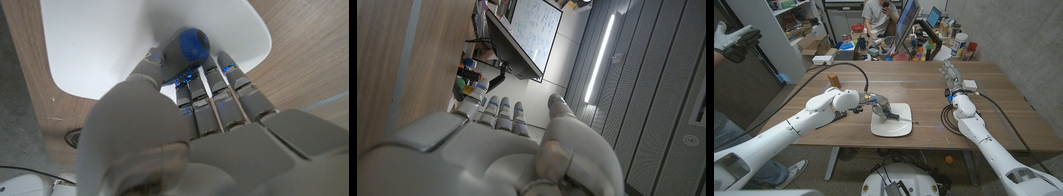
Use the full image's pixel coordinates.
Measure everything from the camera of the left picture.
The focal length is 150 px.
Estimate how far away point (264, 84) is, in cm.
23.6
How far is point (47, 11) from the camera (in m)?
0.135
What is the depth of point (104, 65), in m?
0.188
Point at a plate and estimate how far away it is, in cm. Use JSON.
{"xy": [114, 21], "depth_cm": 14.5}
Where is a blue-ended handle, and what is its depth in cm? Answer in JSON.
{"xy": [191, 45], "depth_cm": 12.8}
